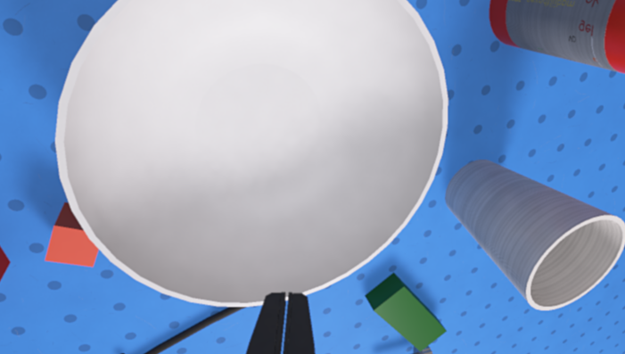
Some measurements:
Determine whether the spot at column 275, row 18 is positioned farther from the camera than the cup at column 531, row 229.
Answer:
no
Find the distance between the spot at column 333, row 331 and the camera. A rough figure will do.
Answer:
0.35 metres
What's the straight distance from the bowl at column 251, row 126 over to the bottle at column 597, row 12? A rough figure will do.
Answer:
0.18 metres
How long would a straight line from the spot at column 161, row 156 to the cup at column 531, row 229 be? A rough figure will do.
Answer:
0.22 metres
In the actual world, the spot at column 193, row 232 is how far from the block at column 70, row 241? A rough figure will do.
Answer:
0.06 metres
The bottle at column 597, row 12 — depth? A rough figure will do.
Answer:
0.18 metres
I need to know which of the spot at column 425, row 250 and the bowl at column 251, row 126 is farther from the camera.
Answer:
the spot at column 425, row 250
